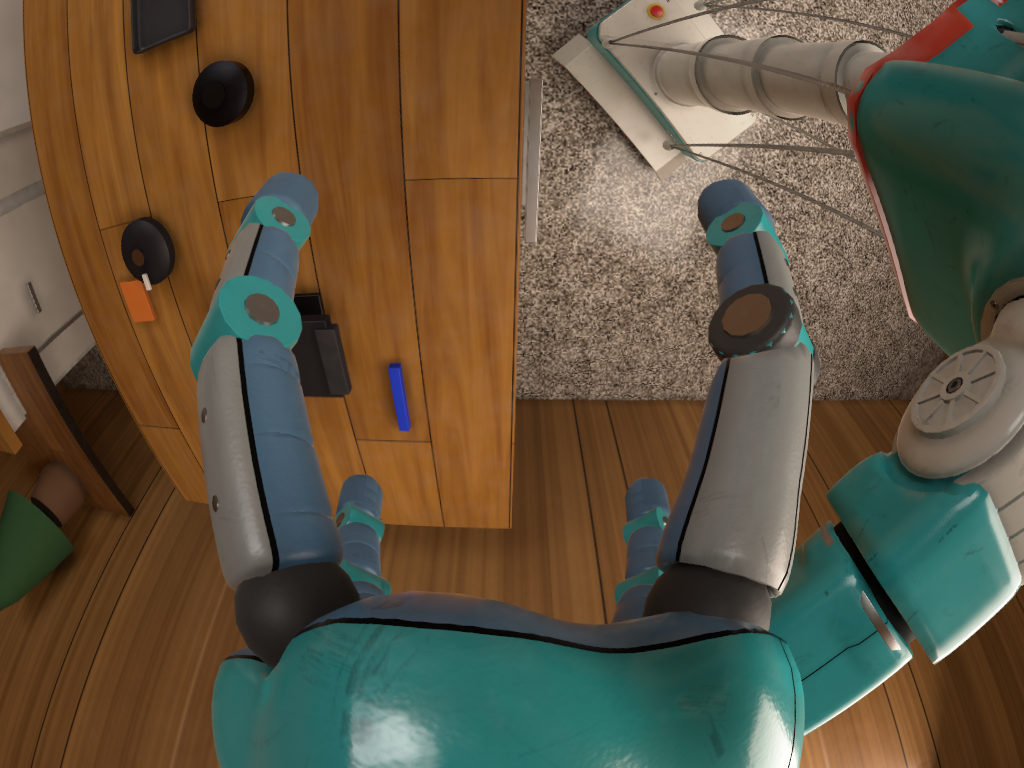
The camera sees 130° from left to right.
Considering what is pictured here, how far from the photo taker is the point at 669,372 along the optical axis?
5.767 ft

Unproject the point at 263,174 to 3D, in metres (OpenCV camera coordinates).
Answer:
(-0.328, -0.276, 0.486)

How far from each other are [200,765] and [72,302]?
5.356ft

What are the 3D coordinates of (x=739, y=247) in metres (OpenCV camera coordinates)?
(0.041, -0.025, 0.071)

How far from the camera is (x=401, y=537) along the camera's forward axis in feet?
4.23

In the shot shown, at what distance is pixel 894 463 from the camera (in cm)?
15.9

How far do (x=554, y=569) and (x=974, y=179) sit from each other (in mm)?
1272

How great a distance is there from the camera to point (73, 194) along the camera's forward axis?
0.45 meters

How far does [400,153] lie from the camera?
1.590ft

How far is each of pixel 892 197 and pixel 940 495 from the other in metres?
0.21

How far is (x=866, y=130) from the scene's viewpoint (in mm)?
190

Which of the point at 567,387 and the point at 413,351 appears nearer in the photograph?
the point at 413,351

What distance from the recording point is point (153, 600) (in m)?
0.98

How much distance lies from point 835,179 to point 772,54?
1.13m

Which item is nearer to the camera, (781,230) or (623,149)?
(623,149)

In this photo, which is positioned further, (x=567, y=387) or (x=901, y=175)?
(x=567, y=387)

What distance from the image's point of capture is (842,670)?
12.9 centimetres

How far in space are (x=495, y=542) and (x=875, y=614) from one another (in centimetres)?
124.1

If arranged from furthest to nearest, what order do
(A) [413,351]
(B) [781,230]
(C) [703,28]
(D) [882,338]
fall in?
(D) [882,338]
(B) [781,230]
(C) [703,28]
(A) [413,351]

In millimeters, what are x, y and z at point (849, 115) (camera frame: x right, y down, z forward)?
(230, -183, 207)

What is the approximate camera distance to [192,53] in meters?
0.37

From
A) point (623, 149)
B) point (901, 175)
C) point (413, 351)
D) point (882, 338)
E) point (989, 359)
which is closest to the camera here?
point (989, 359)

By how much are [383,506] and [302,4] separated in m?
0.89
